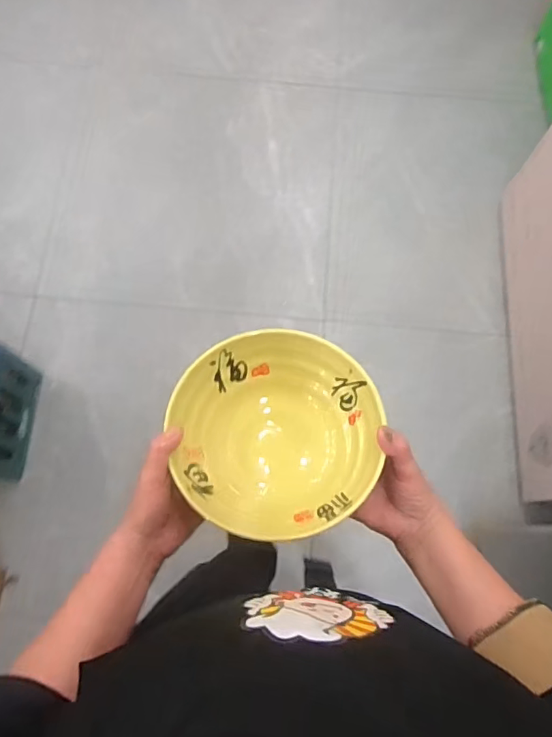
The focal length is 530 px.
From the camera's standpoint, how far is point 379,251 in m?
1.514

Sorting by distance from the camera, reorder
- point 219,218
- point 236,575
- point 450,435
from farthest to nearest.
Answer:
point 219,218
point 450,435
point 236,575

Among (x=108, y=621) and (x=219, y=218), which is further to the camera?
(x=219, y=218)

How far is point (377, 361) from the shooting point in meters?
1.427

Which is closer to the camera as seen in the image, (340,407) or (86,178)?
(340,407)

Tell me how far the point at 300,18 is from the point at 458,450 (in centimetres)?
146.6

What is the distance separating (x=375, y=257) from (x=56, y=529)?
3.633ft

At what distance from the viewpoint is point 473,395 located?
1371 millimetres

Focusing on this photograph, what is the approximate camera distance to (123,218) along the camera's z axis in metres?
1.503

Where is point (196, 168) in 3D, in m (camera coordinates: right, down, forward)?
(-0.233, -0.590, 1.566)

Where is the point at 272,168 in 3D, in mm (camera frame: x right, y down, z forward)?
(-10, -588, 1568)

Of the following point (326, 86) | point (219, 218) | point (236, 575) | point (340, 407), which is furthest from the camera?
point (326, 86)

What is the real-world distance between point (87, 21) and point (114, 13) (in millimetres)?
93

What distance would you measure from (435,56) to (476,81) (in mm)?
167

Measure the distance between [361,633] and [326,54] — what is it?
1819 mm

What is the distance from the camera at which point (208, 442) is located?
527 mm

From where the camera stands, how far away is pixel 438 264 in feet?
4.907

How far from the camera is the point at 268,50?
5.616 feet

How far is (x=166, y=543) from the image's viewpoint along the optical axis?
48.5 centimetres

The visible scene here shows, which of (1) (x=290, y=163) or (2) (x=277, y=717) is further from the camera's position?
(1) (x=290, y=163)

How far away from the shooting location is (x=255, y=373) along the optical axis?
1.804 feet

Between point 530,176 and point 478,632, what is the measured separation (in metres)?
1.280

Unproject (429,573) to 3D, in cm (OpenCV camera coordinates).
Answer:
(13.9, 18.5, 47.9)
